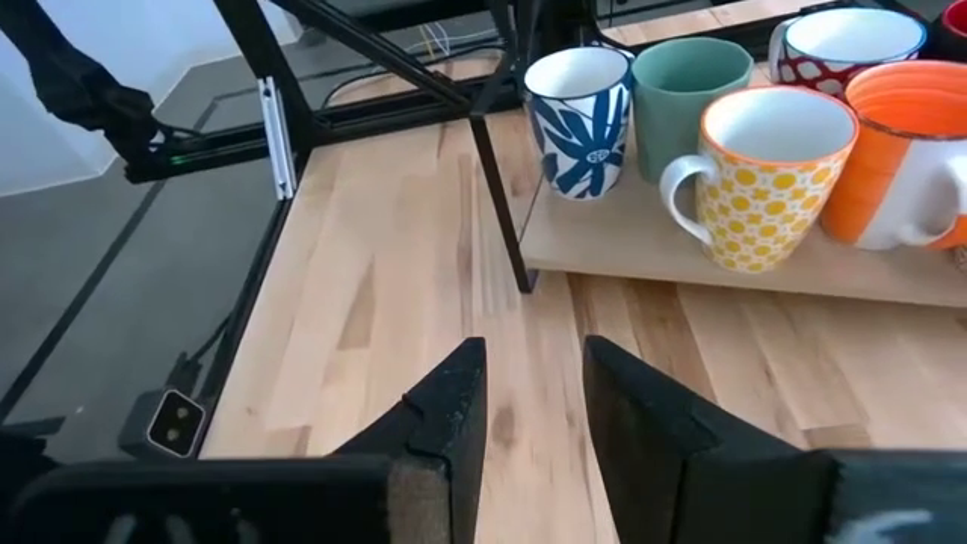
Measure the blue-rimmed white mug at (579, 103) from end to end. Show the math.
Real size ≈ 12.3 cm
Edges: (576, 48), (586, 198)
Apparent size = sqrt((586 - 576)^2 + (198 - 48)^2) = 150 px
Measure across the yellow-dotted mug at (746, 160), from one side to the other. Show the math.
Real size ≈ 8.8 cm
Edges: (701, 129), (820, 210)
Apparent size = sqrt((820 - 701)^2 + (210 - 129)^2) = 144 px
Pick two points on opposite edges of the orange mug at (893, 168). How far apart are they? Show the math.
Real size ≈ 11.9 cm
Edges: (893, 64), (893, 247)
Apparent size = 247 - 64 = 183 px
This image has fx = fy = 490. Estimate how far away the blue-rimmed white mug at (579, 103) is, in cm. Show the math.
Depth = focal length * real size / apparent size = 490 * 12.3 / 150 = 40.2 cm
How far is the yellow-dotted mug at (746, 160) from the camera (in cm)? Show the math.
Depth = focal length * real size / apparent size = 490 * 8.8 / 144 = 29.9 cm
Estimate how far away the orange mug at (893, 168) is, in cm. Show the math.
Depth = focal length * real size / apparent size = 490 * 11.9 / 183 = 31.9 cm
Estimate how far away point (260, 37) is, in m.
0.580
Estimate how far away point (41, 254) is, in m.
2.227
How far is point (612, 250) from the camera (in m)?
0.395
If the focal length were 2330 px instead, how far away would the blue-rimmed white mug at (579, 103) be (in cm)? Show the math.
Depth = focal length * real size / apparent size = 2330 * 12.3 / 150 = 191.1 cm
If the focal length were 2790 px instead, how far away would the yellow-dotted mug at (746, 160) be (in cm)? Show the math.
Depth = focal length * real size / apparent size = 2790 * 8.8 / 144 = 170.5 cm
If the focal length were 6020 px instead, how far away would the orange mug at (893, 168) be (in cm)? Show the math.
Depth = focal length * real size / apparent size = 6020 * 11.9 / 183 = 391.5 cm
